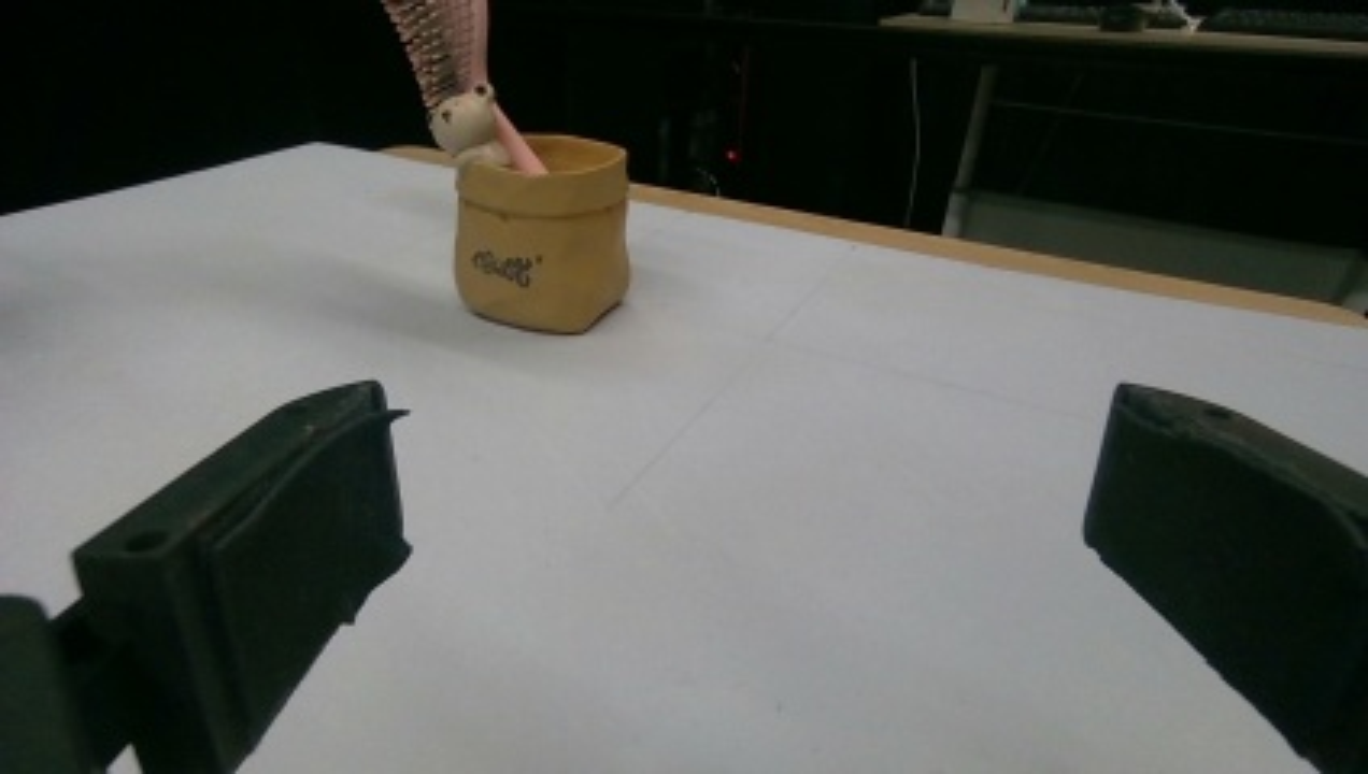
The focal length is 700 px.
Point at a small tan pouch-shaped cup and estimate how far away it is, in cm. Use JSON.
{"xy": [543, 272], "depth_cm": 31.1}
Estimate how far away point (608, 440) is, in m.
0.259
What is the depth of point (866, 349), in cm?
31.9
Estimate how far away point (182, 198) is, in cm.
50.1
